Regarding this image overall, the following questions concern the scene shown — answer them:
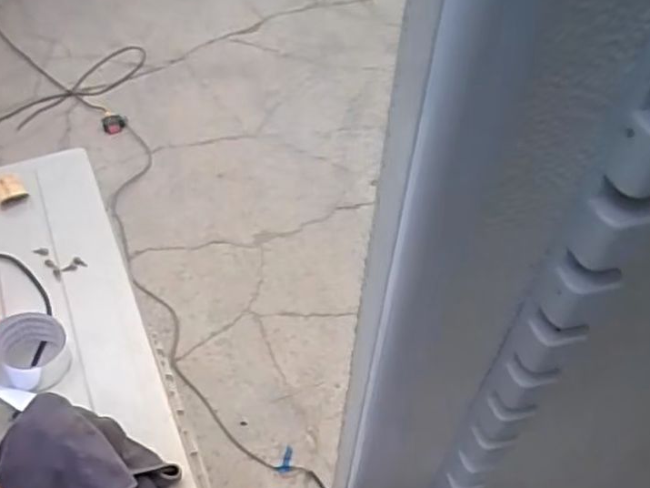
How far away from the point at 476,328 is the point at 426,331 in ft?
0.072

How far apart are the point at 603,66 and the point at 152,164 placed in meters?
2.235

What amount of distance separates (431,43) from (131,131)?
2.447 metres

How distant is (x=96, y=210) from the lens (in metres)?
1.076

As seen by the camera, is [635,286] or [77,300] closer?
[635,286]

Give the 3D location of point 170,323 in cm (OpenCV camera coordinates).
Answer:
(-45.4, 23.3, 178.9)

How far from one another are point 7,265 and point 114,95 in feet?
5.728

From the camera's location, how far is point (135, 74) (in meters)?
2.684

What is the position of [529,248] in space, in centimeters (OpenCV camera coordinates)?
(7.0, 0.2, 22.1)

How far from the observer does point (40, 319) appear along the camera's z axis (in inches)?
33.26

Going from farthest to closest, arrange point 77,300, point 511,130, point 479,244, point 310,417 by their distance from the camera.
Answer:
point 310,417 > point 77,300 > point 479,244 > point 511,130

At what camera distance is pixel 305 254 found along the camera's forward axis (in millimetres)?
2010

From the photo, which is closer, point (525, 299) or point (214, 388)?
point (525, 299)

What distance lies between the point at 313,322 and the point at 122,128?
4.029 feet

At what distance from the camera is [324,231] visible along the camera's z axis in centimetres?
206.4

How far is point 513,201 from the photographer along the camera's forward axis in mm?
204

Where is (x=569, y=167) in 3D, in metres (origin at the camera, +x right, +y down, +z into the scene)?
(0.072, -0.022, 0.191)

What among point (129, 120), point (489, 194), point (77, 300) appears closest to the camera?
point (489, 194)

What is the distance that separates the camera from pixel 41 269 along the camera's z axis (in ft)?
3.244

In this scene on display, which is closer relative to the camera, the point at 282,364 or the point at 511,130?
the point at 511,130

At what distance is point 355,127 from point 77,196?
1577 mm

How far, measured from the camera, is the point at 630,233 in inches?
7.59

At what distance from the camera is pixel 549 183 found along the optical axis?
0.197 metres
